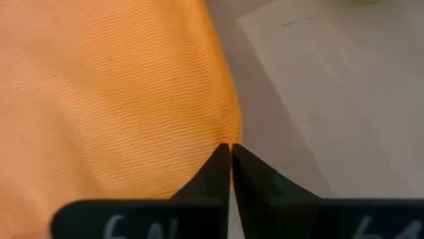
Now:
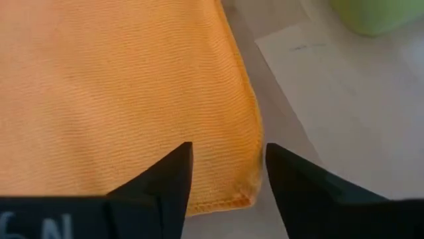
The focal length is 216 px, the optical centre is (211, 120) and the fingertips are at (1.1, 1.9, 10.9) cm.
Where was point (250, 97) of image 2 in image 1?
[228, 87]
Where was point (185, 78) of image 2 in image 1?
[166, 72]
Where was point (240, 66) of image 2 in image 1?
[220, 54]
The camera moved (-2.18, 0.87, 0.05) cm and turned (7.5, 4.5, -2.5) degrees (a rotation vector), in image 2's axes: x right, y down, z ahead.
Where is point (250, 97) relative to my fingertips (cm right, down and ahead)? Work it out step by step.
Match in image 1: (228, 87)
Lens distortion: small
Corrected for the turn = (228, 87) rotated by (-7.5, -4.5, 2.5) degrees = (212, 116)
Shift in x = 212 - 250 = -38 px
Pixels from centre = 212 - 211 = 1 px
Depth = (focal length · move right - pixels from centre · move ahead) / shift = (216 · (-2.18) - 1 · 0.05) / (-38) = (-470.88 - 0.05) / (-38) = -470.93 / (-38) = 12.4 cm
Right of the camera = (x - centre x) · depth / focal length = (250 - 211) · 12.4 / 216 = 2.2 cm
Down from the camera = (y - centre y) · depth / focal length = (97 - 120) · 12.4 / 216 = -1.3 cm
Offset = (right, down, depth) - fingertips = (2.2, -1.3, 12.4) - (1.1, 1.9, 10.9) = (1.1, -3.2, 1.5) cm
Is that point where the fingertips would close? no
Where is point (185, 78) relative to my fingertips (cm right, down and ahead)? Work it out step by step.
Match in image 1: (166, 72)
Lens distortion: small
Corrected for the turn = (166, 72) rotated by (-7.5, -4.5, 2.5) degrees = (151, 98)
Shift in x = 151 - 185 = -34 px
Pixels from centre = 151 - 211 = -60 px
Depth = (focal length · move right - pixels from centre · move ahead) / shift = (216 · (-2.18) - (-60) · 0.05) / (-34) = (-470.88 - (-3)) / (-34) = -467.88 / (-34) = 13.8 cm
Right of the camera = (x - centre x) · depth / focal length = (185 - 211) · 13.8 / 216 = -1.7 cm
Down from the camera = (y - centre y) · depth / focal length = (78 - 120) · 13.8 / 216 = -2.7 cm
Offset = (right, down, depth) - fingertips = (-1.7, -2.7, 13.8) - (1.1, 1.9, 10.9) = (-2.8, -4.6, 2.9) cm
Is that point where the fingertips would close? no
